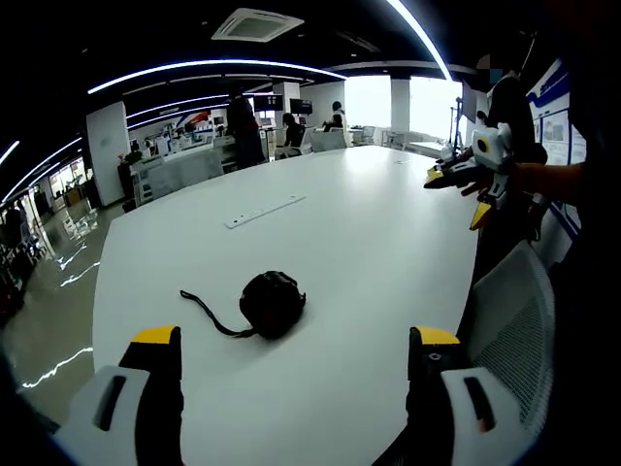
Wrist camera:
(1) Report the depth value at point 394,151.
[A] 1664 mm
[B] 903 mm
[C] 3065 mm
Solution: A
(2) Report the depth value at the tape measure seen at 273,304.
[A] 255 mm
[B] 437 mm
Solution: A
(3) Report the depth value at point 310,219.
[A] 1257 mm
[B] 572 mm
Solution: B
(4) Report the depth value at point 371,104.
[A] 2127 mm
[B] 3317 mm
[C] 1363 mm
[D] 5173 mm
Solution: D
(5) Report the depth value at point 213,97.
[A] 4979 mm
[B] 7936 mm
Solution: A
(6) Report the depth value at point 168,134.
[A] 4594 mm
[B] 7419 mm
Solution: A
